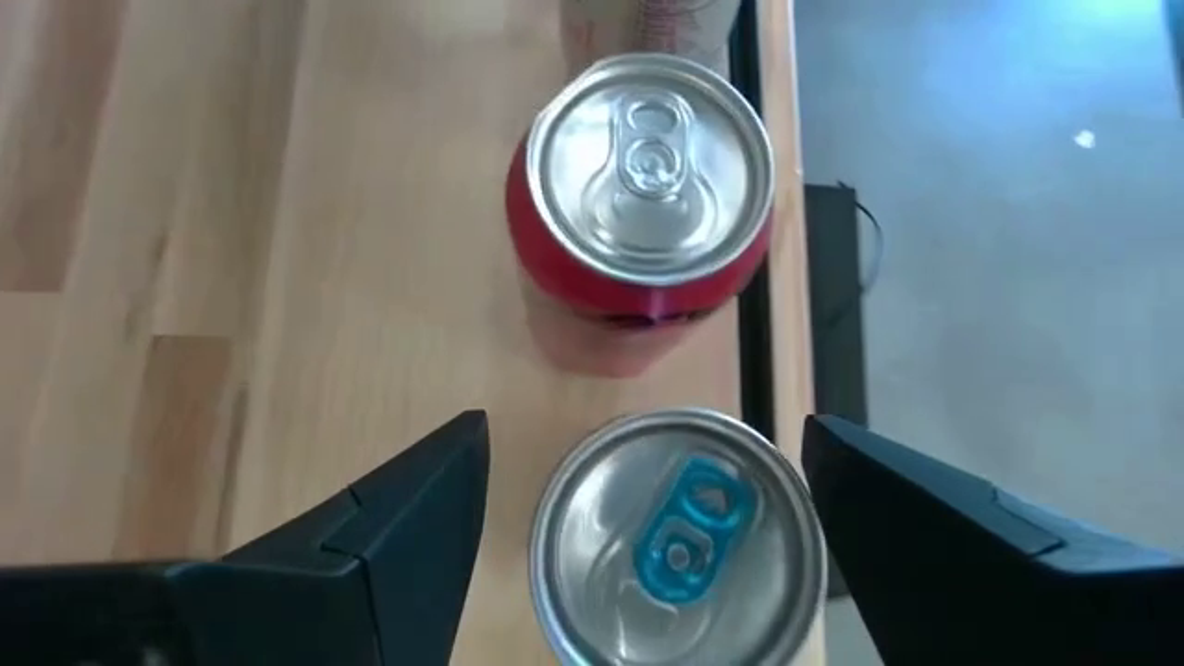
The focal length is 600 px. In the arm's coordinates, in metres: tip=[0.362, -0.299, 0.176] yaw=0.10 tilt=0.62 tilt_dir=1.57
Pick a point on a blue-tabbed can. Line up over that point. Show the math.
Blue-tabbed can: at (676, 542)
Spot straight below the gripper: (659, 437)
Offset right in the image ≈ 0.002 m
Offset up in the image ≈ -0.017 m
Image right, in the arm's axes = (cos(yaw), sin(yaw)) = (cos(0.10), sin(0.10)) = (0.995, 0.100)
Image up, in the arm's axes = (-sin(yaw), cos(yaw)) = (-0.100, 0.995)
Move = offset right × image right + offset up × image up = 0.002 × (0.995, 0.100) + (-0.017) × (-0.100, 0.995) = (0.004, -0.017) m
New position = tip + move = (0.362, -0.299) + (0.004, -0.017) = (0.366, -0.316) m
Length of the move = √(0.004² + (-0.017)²) = 0.017 m
Already lined up (within 0.02 m)? 0.017 < 0.02, so yes
